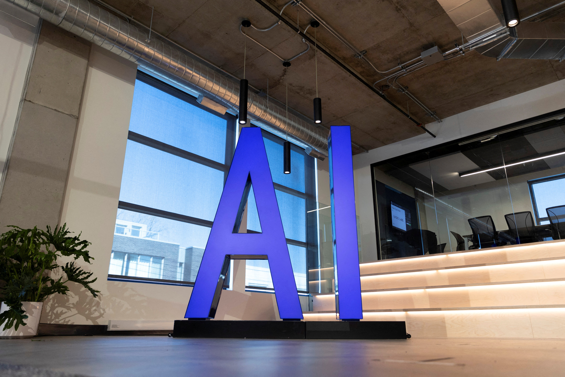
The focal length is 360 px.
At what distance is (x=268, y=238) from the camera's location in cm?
343

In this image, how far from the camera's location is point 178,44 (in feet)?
18.5

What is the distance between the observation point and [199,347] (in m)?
1.84

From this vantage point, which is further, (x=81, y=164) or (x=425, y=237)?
(x=425, y=237)

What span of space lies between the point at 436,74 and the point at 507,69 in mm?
1160

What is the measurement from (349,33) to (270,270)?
3949 mm

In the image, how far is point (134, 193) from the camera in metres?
5.14

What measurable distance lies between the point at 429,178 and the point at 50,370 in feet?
26.3

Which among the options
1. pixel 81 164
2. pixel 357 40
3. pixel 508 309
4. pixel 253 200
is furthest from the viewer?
pixel 253 200

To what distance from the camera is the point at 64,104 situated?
14.6 ft

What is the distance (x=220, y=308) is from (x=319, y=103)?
3417 millimetres

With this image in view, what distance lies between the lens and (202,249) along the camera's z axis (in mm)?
5766

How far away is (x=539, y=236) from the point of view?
6.20m

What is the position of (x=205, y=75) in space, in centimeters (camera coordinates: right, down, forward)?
(-111, -165, 528)

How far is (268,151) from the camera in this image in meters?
7.25

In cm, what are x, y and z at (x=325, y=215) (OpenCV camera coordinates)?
(79, 49, 662)

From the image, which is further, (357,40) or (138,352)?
(357,40)

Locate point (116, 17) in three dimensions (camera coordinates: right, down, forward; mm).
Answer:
(-2068, -2127, 4535)

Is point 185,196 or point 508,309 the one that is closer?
point 508,309

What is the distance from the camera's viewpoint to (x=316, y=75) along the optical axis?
6098mm

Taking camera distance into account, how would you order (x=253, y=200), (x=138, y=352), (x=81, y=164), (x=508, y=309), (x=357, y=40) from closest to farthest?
(x=138, y=352), (x=508, y=309), (x=81, y=164), (x=357, y=40), (x=253, y=200)

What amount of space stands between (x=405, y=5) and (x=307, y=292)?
16.4ft

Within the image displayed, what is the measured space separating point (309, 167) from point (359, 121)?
57.3 inches
